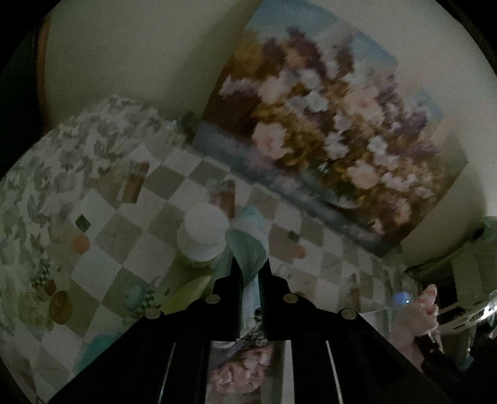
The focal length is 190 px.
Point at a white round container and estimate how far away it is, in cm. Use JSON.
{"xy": [203, 233], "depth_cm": 19.2}
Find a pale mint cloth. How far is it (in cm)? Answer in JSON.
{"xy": [248, 245], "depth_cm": 10.6}
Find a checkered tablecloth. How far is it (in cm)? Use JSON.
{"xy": [124, 224], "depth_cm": 25.2}
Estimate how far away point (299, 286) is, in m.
0.312
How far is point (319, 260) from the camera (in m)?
0.358
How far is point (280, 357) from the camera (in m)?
0.220
